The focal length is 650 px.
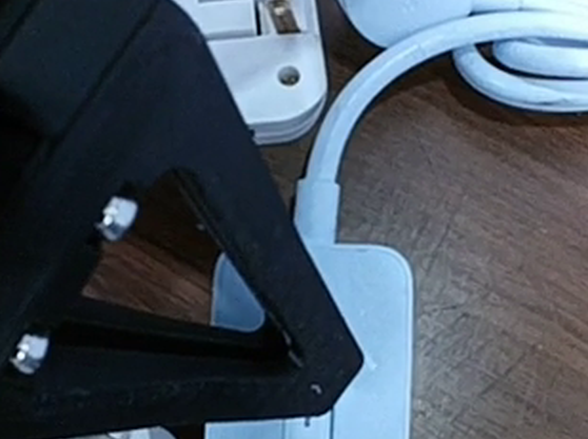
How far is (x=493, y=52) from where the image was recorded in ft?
0.537

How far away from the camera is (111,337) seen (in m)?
0.102

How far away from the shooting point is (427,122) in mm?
178

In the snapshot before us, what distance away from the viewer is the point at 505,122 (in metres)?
0.178

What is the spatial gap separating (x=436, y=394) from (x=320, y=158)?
0.067 meters

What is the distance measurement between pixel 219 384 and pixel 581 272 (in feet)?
0.373

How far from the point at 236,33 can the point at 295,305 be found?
0.089 meters

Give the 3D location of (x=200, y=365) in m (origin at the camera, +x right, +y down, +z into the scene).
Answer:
(-0.016, 0.025, 0.106)

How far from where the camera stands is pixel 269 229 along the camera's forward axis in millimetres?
94

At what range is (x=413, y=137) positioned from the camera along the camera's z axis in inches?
6.95

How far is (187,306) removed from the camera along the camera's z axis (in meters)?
0.165

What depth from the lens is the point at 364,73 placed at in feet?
0.522

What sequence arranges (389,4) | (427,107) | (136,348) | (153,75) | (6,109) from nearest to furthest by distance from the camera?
(6,109) < (153,75) < (136,348) < (389,4) < (427,107)

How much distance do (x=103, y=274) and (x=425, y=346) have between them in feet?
0.284

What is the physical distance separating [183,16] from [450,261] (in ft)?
0.382

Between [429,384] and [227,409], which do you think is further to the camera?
[429,384]

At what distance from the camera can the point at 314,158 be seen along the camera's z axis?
0.157 meters

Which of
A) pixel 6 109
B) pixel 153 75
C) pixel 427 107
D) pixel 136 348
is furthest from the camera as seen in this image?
pixel 427 107

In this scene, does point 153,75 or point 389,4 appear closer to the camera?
point 153,75

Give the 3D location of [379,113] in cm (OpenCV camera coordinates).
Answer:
(2.4, -3.0, 17.8)

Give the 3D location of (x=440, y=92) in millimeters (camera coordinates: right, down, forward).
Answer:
(42, -36, 180)

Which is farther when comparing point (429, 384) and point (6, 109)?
point (429, 384)

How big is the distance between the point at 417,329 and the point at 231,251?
3.35 inches
